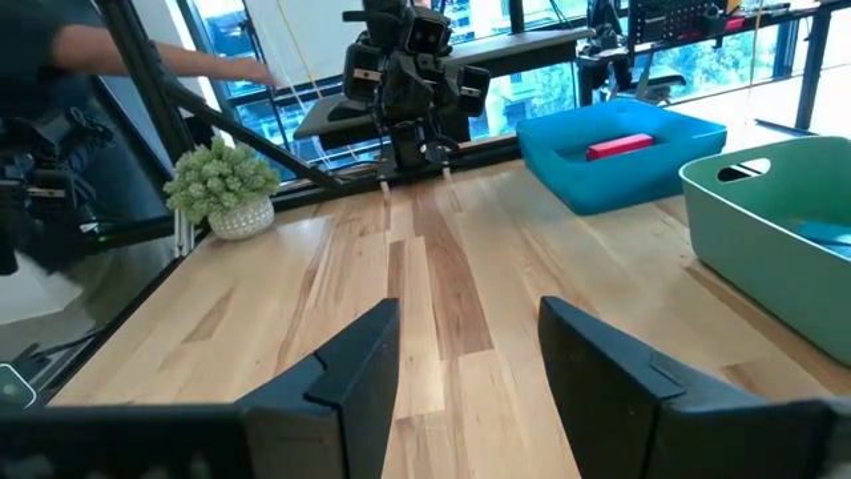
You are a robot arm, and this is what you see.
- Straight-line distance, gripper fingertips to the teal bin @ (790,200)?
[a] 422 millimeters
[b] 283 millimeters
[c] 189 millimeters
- [a]
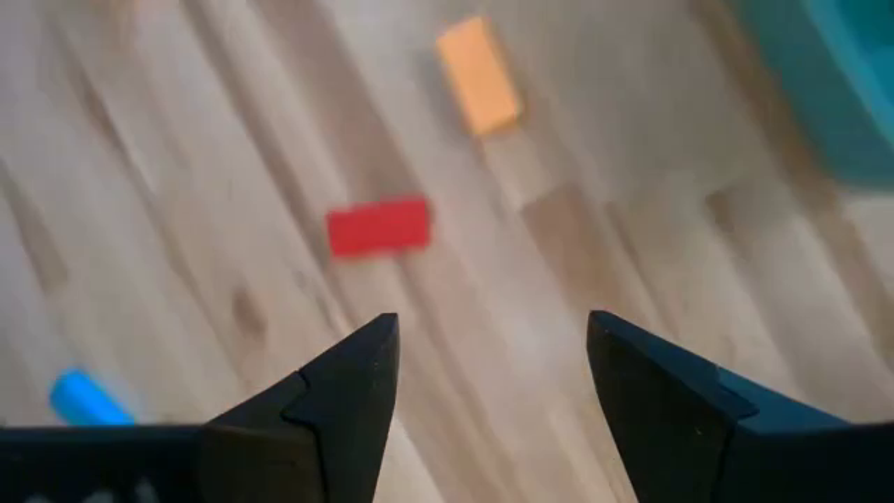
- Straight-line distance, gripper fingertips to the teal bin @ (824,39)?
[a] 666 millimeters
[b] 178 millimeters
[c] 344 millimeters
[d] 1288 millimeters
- [b]
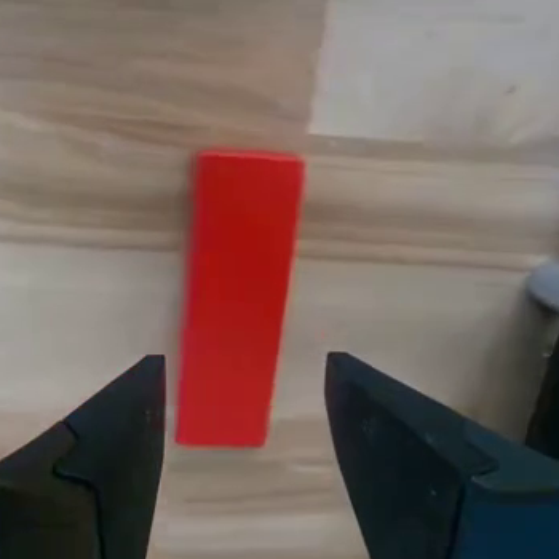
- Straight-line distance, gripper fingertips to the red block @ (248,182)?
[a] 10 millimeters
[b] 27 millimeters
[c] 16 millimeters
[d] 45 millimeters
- [d]
